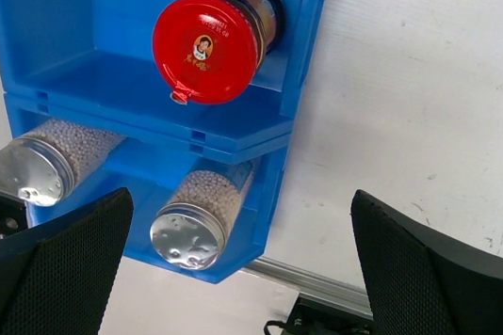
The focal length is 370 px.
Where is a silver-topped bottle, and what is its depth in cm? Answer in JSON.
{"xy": [43, 164], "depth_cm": 27.5}
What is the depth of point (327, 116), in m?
0.369
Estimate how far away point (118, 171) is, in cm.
46.0
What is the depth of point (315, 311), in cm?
50.4
